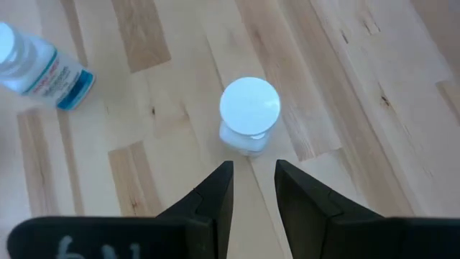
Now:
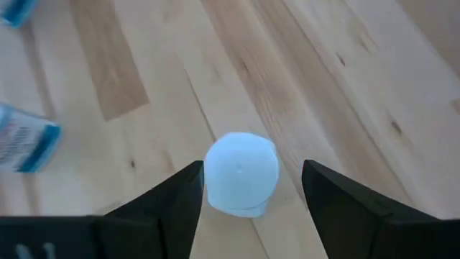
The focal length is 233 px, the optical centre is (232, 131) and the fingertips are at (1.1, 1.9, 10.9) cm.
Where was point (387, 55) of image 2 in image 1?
[387, 38]
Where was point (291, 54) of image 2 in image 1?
[301, 28]
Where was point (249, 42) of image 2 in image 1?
[264, 14]
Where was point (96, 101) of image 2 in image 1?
[124, 54]
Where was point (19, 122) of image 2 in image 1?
[62, 62]
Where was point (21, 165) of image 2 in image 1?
[60, 101]
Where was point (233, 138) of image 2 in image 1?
[246, 79]
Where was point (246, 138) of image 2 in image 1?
[256, 82]
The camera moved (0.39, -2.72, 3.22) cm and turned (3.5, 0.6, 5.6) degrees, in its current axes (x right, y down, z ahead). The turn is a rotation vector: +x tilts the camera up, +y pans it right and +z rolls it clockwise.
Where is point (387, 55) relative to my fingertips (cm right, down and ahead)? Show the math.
Same point in image 1: (387, 38)
Lens distortion: small
With the camera's turn undone = (387, 38) rotated by (-3.5, -0.6, -5.6) degrees = (371, 41)
Disparity in x = 371 - 387 = -16 px
Pixels from centre = 371 - 232 = 139 px
Depth = (focal length * move right - pixels from centre * move ahead) / disparity = (233 * 0.39 - 139 * 3.22) / (-16) = (90.87 - 447.58) / (-16) = -356.71 / (-16) = 22.3 cm
Right of the camera ≈ 15.0 cm
Down from the camera ≈ -7.4 cm
From the fingertips = (right, down, depth) - fingertips = (15.0, -7.4, 22.3) - (1.1, 1.9, 10.9) = (13.9, -9.3, 11.4) cm
Between the fingers? no
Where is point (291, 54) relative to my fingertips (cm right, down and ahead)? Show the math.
Same point in image 1: (301, 28)
Lens distortion: small
With the camera's turn undone = (301, 28) rotated by (-3.5, -0.6, -5.6) degrees = (287, 39)
Disparity in y = 39 - 54 = -15 px
Pixels from centre = 39 - 131 = -92 px
Depth = (focal length * move down - pixels from centre * move ahead) / disparity = (233 * (-2.72) - (-92) * 3.22) / (-15) = (-633.76 - (-296.24)) / (-15) = -337.52 / (-15) = 22.5 cm
Right of the camera = (x - centre x) * depth / focal length = (291 - 232) * 22.5 / 233 = 5.7 cm
Down from the camera = (y - centre y) * depth / focal length = (54 - 131) * 22.5 / 233 = -7.4 cm
From the fingertips = (right, down, depth) - fingertips = (5.7, -7.4, 22.5) - (1.1, 1.9, 10.9) = (4.6, -9.3, 11.6) cm
Between the fingers? no
